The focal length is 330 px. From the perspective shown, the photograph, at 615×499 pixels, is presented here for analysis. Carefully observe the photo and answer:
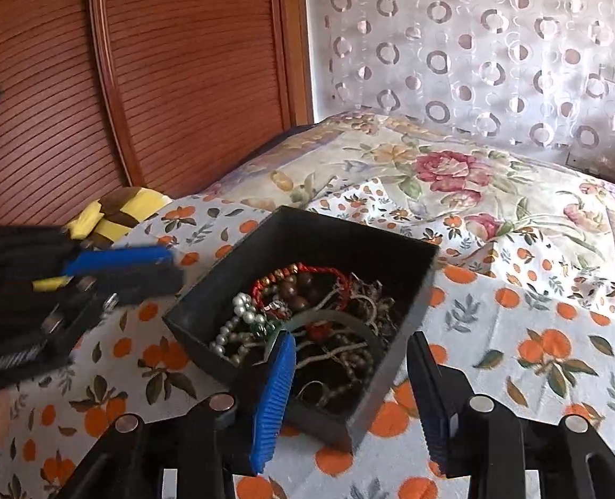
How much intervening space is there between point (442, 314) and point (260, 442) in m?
0.187

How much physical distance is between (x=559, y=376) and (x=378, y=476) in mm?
138

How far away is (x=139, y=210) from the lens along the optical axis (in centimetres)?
56.2

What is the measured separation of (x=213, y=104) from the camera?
3.207ft

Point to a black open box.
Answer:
[406, 290]

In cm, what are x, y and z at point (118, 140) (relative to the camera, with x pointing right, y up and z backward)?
(-51.6, 29.1, -73.8)

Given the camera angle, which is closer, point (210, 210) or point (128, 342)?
point (128, 342)

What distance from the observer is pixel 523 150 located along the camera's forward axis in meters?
1.573

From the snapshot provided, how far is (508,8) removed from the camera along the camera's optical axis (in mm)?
1141

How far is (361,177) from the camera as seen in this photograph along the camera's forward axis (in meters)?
0.969

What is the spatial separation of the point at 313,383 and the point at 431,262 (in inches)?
4.07

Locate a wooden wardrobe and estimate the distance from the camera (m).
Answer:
(141, 62), 0.705 m

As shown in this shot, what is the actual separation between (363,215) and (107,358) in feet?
2.083

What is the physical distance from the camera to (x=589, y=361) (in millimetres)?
157

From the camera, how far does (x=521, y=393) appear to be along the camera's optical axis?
0.158m

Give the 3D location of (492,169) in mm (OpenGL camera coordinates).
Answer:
(606, 275, -939)

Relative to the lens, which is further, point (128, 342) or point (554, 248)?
point (554, 248)

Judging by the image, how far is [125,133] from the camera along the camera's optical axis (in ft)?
2.461
